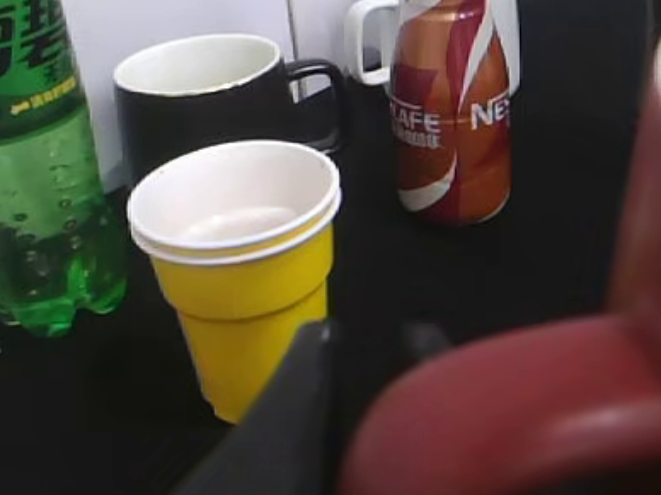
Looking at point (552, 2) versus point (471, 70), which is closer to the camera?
point (471, 70)

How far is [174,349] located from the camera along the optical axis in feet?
1.14

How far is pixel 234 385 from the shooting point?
0.979 feet

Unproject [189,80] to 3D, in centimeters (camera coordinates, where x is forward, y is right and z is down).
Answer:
(43.5, -7.4, -8.8)

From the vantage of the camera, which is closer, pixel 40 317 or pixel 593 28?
pixel 40 317

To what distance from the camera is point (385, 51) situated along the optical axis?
543 millimetres

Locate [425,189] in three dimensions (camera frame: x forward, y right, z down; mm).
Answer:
(404, 46, -28)

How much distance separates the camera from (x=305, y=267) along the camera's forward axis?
27.7cm

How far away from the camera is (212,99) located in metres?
0.37

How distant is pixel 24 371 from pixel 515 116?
0.32 metres

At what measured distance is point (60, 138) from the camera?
330mm

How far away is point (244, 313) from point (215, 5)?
0.28 meters

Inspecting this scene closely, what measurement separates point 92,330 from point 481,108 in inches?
7.77

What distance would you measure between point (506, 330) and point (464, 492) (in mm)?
278

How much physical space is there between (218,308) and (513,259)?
0.524 feet

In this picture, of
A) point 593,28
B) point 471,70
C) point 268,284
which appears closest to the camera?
point 268,284

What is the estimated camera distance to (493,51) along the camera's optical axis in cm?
37.9

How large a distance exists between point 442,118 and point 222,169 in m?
0.11

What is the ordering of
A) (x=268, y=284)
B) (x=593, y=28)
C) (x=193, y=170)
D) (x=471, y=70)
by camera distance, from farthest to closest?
(x=593, y=28)
(x=471, y=70)
(x=193, y=170)
(x=268, y=284)

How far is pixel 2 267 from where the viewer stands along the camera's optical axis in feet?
1.15

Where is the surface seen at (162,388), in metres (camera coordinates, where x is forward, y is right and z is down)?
(0.329, -0.064, 0.053)

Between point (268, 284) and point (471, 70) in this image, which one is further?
point (471, 70)

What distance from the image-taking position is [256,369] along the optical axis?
0.958ft
